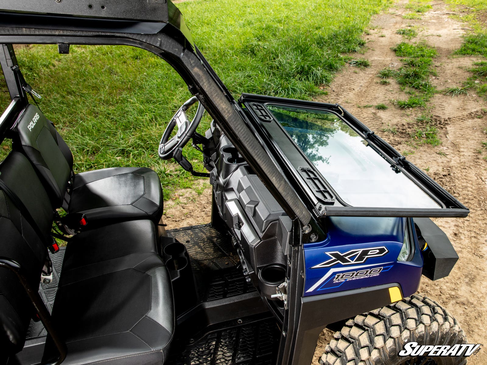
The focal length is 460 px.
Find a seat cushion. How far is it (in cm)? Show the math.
Location: (117, 194)
Edges: (70, 196), (162, 193)
Apparent size = sqrt((162 - 70)**2 + (196 - 193)**2) = 92 px
Actual size ~ 51.8 cm
Depth = focal length * actual size / apparent size = 460 * 51.8 / 92 = 259.0 cm
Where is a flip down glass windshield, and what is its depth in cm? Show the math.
Location: (343, 162)
Edges: (240, 99), (466, 214)
Apparent size = sqrt((466 - 240)**2 + (214 - 99)**2) = 254 px
Actual size ~ 102.9 cm
Depth = focal length * actual size / apparent size = 460 * 102.9 / 254 = 186.4 cm
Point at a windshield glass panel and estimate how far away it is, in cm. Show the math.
Location: (349, 161)
Edges: (268, 104), (440, 206)
Apparent size = sqrt((440 - 268)**2 + (206 - 104)**2) = 200 px
Actual size ~ 82.9 cm
Depth = focal length * actual size / apparent size = 460 * 82.9 / 200 = 190.7 cm
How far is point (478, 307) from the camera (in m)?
2.694
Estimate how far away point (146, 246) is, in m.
2.234
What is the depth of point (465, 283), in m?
2.863
